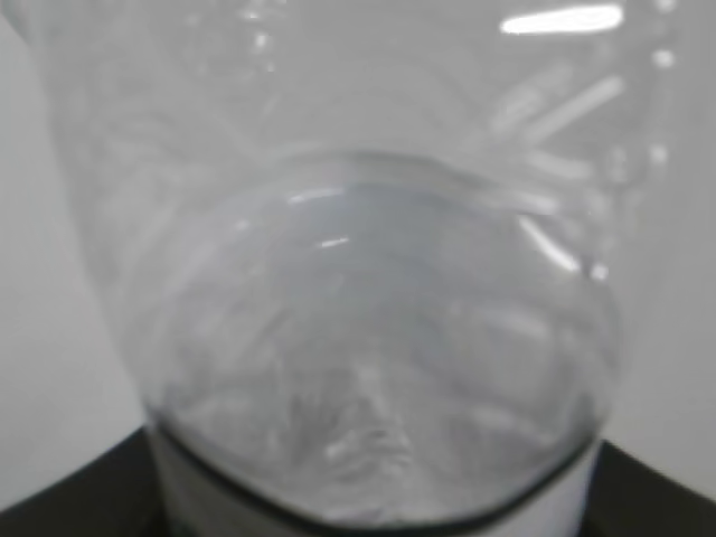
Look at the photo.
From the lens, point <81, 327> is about 0.326 metres away.
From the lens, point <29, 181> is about 0.360 metres away.
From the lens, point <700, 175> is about 0.388 metres away.
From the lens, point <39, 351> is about 0.296 metres away.
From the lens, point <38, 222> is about 0.347 metres away.
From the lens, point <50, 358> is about 0.299 metres away.
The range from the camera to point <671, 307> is 0.386 metres.
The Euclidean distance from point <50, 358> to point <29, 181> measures 0.129 metres.
